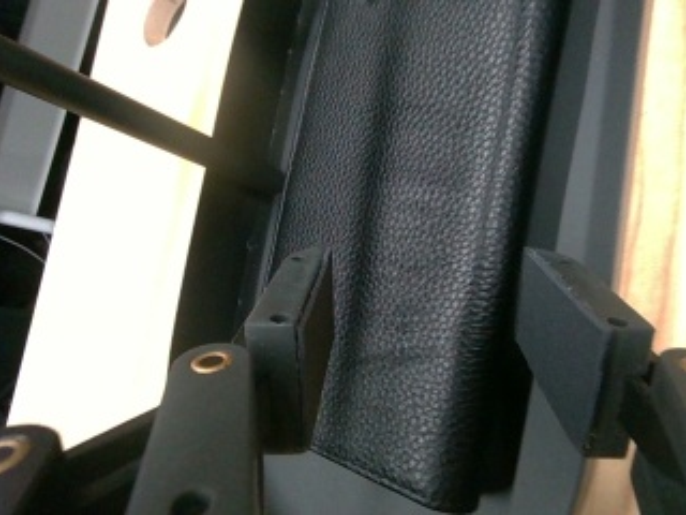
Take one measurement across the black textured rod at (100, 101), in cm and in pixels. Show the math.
True size ≈ 1.1 cm
Edges: (93, 119), (107, 88)
Apparent size = √((107 - 93)² + (119 - 88)²) = 34 px
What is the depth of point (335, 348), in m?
0.150
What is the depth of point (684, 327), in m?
0.120
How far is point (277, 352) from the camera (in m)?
0.074
